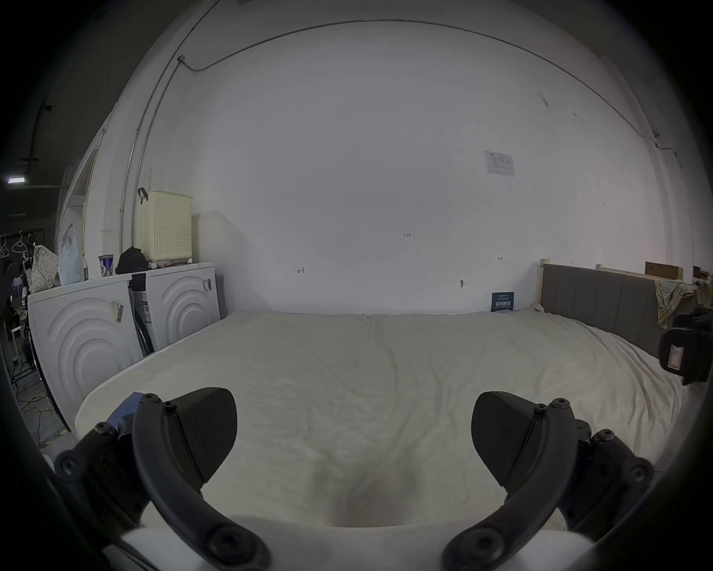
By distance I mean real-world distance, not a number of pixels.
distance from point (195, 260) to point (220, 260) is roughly 0.29m
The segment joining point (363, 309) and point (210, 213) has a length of 1.34m.
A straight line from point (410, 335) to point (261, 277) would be 1.00m long.
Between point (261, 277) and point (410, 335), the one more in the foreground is point (410, 335).
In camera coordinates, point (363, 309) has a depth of 1.26m.
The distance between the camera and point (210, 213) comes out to 1.29m.
